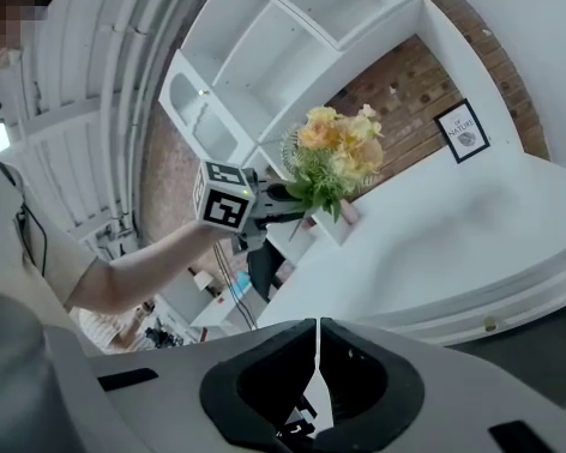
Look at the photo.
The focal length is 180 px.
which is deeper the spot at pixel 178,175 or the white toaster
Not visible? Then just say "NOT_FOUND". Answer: NOT_FOUND
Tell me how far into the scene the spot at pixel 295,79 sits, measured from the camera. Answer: Approximately 65.9 cm.
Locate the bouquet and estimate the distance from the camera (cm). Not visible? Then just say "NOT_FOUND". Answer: 333,161, 20.0 cm
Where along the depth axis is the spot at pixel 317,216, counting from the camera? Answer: Its depth is about 67.1 cm.
